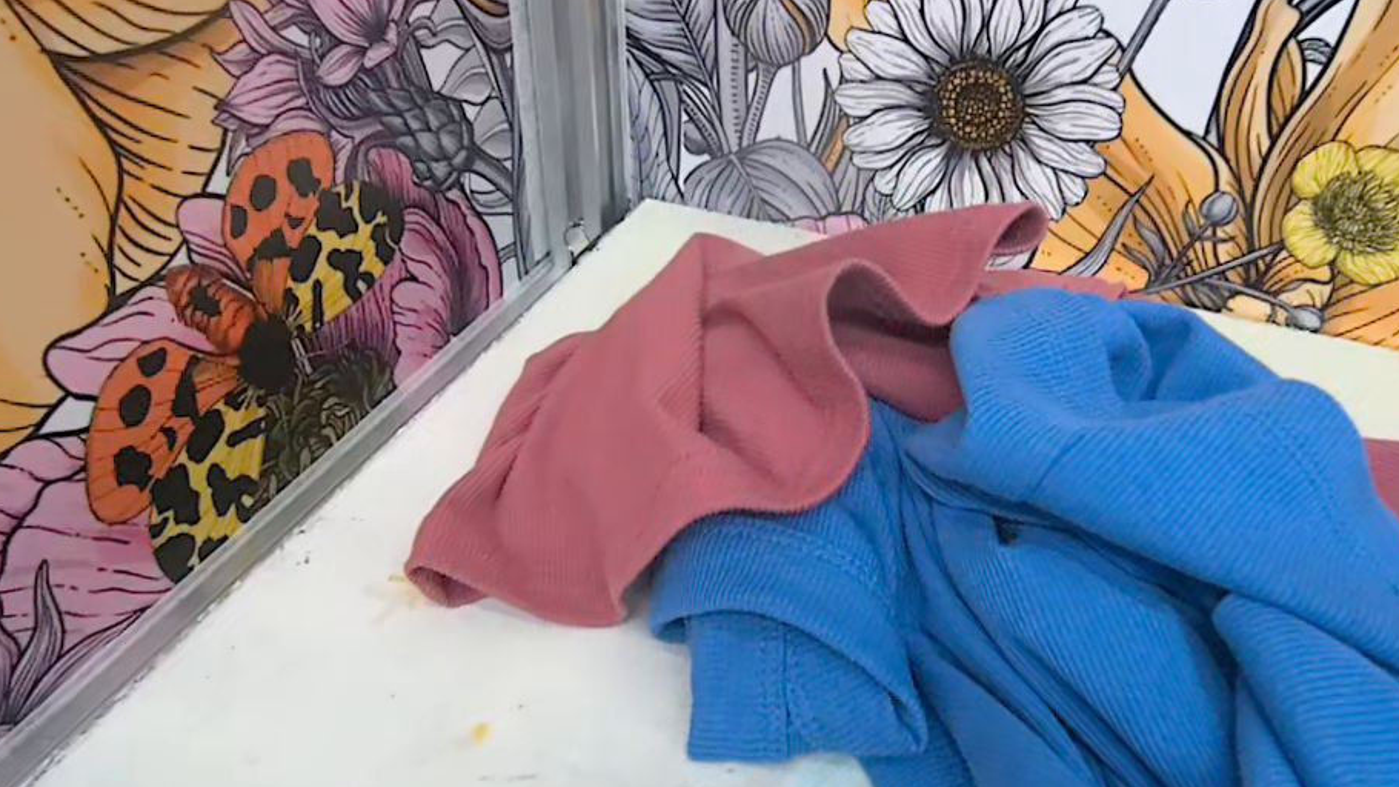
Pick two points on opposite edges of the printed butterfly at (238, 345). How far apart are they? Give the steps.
Real size ≈ 12.6 cm
Edge pixels: (146, 514), (334, 172)
Size in pixels = √((334 - 146)² + (514 - 172)²) = 390 px
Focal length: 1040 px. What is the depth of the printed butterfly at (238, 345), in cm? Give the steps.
Depth = focal length · real size / size in pixels = 1040 · 12.6 / 390 = 33.6 cm
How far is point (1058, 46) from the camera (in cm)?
44.7
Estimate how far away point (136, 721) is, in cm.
24.8
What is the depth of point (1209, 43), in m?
0.429
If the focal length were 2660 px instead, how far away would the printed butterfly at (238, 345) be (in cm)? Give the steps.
Depth = focal length · real size / size in pixels = 2660 · 12.6 / 390 = 85.9 cm
